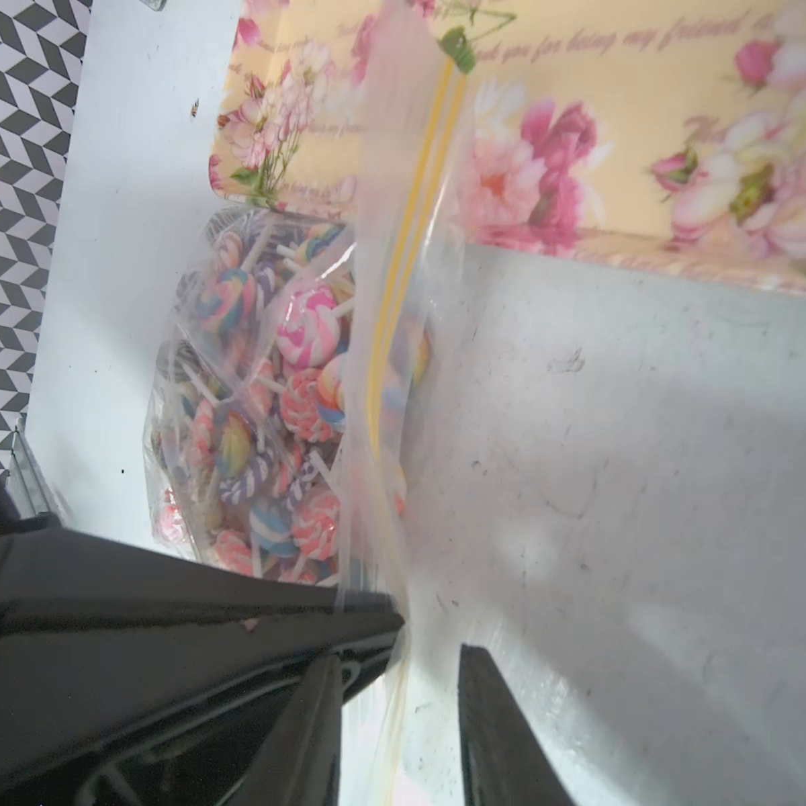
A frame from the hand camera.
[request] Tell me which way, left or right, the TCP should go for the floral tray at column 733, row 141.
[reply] Right.
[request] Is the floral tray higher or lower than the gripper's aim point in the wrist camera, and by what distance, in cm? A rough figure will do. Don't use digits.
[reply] Nine centimetres up.
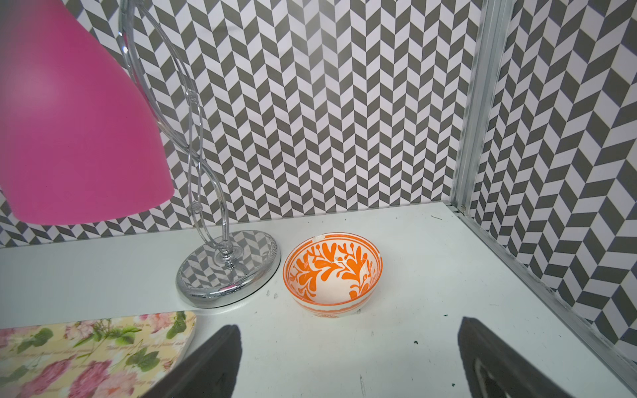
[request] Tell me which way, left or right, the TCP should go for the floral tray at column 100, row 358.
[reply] Left.
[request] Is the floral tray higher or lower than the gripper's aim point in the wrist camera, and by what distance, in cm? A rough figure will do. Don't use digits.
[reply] Fifteen centimetres down.
